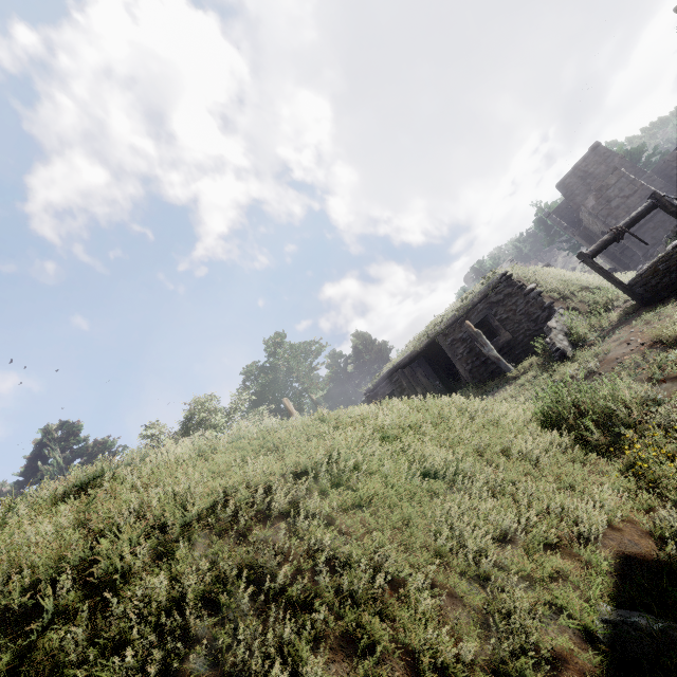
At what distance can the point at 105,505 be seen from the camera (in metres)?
2.39

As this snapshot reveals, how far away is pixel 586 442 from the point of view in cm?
452

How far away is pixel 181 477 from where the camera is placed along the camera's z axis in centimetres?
255

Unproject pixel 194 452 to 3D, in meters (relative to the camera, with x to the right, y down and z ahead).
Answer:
(-1.47, 1.16, 3.46)

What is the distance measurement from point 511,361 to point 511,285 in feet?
8.65

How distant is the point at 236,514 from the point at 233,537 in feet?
1.23

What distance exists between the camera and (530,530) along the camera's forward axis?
9.07 ft

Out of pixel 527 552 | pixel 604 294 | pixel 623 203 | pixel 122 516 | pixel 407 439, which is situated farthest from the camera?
pixel 623 203

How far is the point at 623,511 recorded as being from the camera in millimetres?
2893

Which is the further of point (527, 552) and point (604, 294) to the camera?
point (604, 294)

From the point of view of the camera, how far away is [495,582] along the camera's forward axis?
7.69 feet

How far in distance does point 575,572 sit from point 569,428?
2884mm

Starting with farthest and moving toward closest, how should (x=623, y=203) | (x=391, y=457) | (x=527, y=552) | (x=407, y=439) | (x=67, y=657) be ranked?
(x=623, y=203) → (x=407, y=439) → (x=391, y=457) → (x=527, y=552) → (x=67, y=657)

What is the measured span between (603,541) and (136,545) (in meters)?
3.42

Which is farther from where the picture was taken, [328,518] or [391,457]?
[391,457]

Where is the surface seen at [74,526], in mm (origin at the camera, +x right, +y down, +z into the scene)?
(-1707, 1214, 2189)

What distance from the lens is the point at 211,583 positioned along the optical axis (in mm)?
2104

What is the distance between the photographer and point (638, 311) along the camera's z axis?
7.90 m

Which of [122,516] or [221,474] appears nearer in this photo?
[122,516]

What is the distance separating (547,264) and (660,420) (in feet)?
101

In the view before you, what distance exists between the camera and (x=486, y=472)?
341 cm

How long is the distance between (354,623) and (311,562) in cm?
43

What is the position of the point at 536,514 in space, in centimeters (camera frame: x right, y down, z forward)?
(173, 154, 296)
